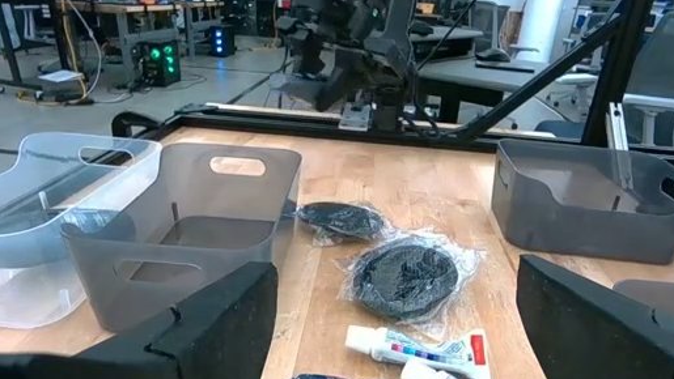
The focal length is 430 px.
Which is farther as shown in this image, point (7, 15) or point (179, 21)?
point (179, 21)

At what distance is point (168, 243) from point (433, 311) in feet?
0.88

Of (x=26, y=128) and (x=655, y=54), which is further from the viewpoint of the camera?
(x=26, y=128)

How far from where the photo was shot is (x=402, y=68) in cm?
47.7

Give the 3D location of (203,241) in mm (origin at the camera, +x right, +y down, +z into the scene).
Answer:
(-137, 53, 441)

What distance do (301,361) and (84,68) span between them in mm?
4214

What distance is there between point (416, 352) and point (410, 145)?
1.682ft

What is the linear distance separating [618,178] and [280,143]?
50.7 centimetres

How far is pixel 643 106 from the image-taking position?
164.9 centimetres

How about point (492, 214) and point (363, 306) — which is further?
point (492, 214)

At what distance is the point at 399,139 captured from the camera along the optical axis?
2.471 feet

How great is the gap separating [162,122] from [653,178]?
71.5cm

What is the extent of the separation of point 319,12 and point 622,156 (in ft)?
1.34

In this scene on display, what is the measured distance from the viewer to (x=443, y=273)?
1.191 ft

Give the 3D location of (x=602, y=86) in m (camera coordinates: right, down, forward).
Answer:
(0.442, -0.171, 0.682)

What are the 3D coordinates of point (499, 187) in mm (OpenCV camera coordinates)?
(193, -2, 494)

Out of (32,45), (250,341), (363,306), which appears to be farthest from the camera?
(32,45)

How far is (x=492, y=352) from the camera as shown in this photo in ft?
1.04

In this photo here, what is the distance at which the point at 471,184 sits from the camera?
61.4 cm

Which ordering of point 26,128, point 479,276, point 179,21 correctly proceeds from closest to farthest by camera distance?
point 479,276, point 26,128, point 179,21

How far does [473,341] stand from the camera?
0.30m

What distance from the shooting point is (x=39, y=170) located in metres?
0.44

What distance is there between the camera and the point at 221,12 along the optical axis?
4.61 m
